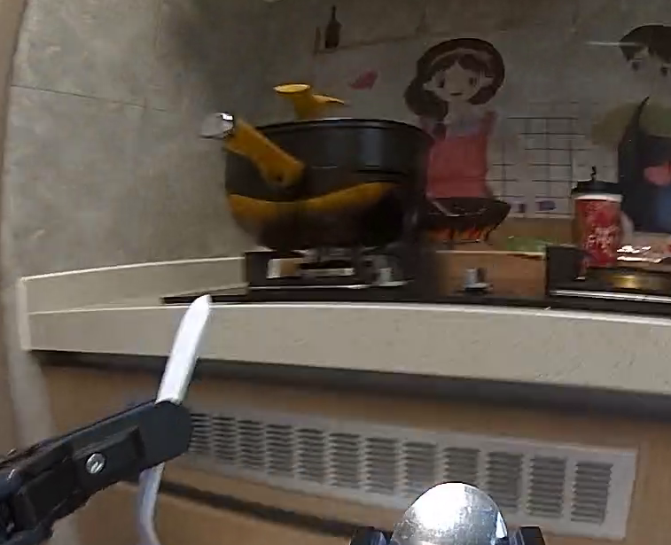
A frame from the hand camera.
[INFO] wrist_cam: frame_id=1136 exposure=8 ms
Operator: Is the kitchen counter at (540, 348) more distant from the camera than 190mm? Reply YES or NO.
Robot: YES
Operator: From the kitchen counter at (540, 348), how far is the spot at pixel (652, 353)?
Robot: 83mm
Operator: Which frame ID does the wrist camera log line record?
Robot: The log line records frame ID 1136.
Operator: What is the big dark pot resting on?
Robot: The pot is resting on a stove burner.
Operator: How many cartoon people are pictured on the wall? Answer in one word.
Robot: Two
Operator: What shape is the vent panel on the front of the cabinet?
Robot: The vent panel is a long rectangle.
